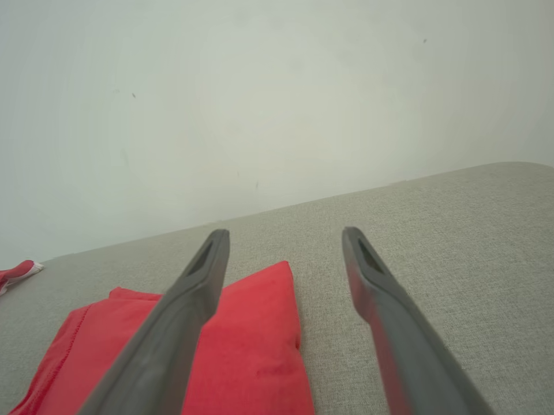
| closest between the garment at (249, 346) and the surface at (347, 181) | garment at (249, 346) |
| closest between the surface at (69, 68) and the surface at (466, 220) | surface at (466, 220) |
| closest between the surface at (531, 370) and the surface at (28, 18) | surface at (531, 370) |
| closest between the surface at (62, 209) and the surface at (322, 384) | surface at (322, 384) |
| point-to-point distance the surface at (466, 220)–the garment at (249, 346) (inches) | 10.6 |
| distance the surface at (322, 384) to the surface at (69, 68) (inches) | 29.1 |
